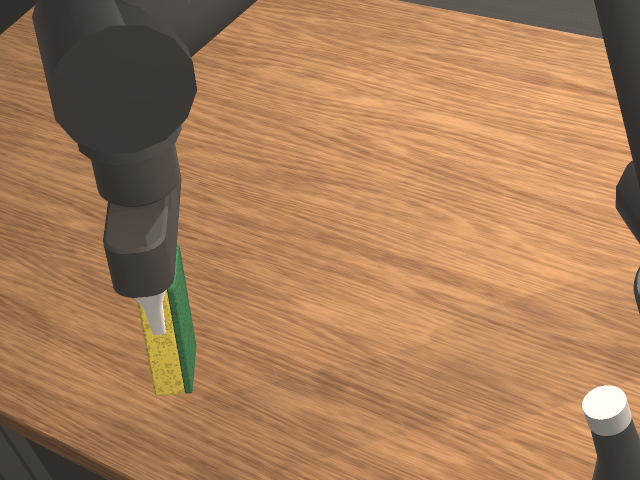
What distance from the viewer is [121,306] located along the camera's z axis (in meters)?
1.718

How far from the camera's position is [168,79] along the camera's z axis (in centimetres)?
111.5

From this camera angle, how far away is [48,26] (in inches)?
44.42

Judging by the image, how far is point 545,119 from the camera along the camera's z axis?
67.69 inches

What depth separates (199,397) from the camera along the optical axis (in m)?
1.575

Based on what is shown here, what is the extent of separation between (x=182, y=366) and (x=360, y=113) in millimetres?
613

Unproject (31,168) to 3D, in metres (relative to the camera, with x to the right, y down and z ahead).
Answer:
(-0.348, -0.086, 1.971)

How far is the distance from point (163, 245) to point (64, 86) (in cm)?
14.4

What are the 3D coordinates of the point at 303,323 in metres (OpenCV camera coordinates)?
(-0.016, 0.082, 1.605)

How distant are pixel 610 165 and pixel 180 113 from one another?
2.070ft

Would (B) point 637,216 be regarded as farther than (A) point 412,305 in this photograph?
No

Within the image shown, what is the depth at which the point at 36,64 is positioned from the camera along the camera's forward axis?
7.065 feet

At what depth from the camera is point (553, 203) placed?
1.617m

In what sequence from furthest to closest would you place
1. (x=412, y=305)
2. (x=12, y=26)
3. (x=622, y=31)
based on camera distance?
1. (x=12, y=26)
2. (x=412, y=305)
3. (x=622, y=31)

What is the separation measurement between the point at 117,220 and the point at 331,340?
16.83 inches

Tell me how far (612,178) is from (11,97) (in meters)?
0.856

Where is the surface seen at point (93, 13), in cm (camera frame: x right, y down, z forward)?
(-15.3, -15.3, 110.1)

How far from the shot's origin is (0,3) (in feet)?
13.588

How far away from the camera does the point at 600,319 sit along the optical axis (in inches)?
58.23

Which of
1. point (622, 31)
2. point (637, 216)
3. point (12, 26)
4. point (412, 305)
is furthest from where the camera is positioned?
point (12, 26)

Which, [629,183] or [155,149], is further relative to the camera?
[629,183]

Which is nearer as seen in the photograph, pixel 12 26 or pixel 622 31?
pixel 622 31

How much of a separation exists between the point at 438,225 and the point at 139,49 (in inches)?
24.14
